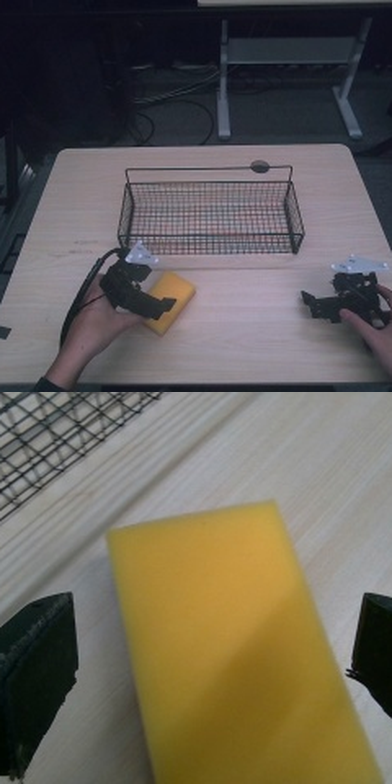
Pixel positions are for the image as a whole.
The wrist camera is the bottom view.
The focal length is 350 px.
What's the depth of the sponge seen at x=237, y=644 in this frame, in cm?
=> 12.4 centimeters
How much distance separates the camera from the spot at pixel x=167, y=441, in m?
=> 0.183 meters
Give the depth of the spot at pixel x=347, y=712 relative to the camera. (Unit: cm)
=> 11.9 centimeters
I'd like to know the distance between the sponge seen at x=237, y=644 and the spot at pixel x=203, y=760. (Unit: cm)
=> 3.9 centimeters
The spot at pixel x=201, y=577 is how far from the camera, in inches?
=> 5.1 inches
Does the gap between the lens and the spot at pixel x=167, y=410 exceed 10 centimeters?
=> yes
